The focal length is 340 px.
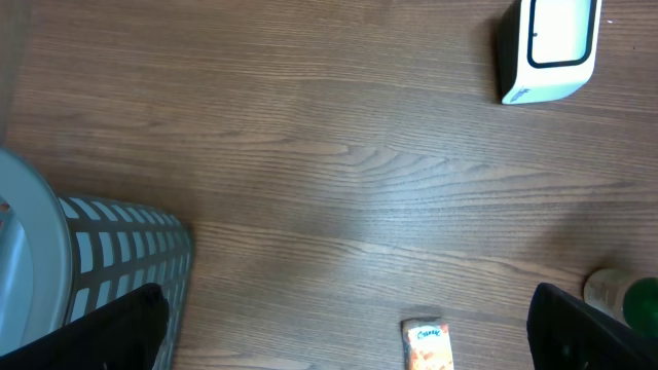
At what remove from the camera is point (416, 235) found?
17.12 inches

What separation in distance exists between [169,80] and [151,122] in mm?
63

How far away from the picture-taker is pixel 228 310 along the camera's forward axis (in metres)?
0.434

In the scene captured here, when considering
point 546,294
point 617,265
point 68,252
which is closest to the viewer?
point 546,294

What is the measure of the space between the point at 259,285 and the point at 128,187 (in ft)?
0.729

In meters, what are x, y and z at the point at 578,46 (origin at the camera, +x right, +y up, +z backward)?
(0.282, 0.158, -0.376)

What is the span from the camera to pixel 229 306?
1.425ft

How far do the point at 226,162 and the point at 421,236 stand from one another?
275mm

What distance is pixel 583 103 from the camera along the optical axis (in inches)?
17.40

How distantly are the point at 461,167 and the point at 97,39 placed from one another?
534mm

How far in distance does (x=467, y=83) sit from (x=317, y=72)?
20.3 cm

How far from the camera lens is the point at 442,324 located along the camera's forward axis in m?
0.404

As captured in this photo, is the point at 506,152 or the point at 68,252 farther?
the point at 506,152

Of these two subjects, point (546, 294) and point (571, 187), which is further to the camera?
point (571, 187)

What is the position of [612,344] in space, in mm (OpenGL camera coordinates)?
(55, -31, -65)

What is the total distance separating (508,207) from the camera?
17.11 inches

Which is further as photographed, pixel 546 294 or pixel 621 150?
pixel 621 150

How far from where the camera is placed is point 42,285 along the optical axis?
170 millimetres

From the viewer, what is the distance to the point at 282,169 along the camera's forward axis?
44.6cm

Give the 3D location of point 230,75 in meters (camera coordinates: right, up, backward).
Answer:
(-0.136, 0.151, -0.457)

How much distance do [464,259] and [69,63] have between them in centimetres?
60.4

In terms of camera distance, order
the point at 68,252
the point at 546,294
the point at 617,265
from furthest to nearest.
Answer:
the point at 617,265, the point at 68,252, the point at 546,294

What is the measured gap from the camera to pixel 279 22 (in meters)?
0.461
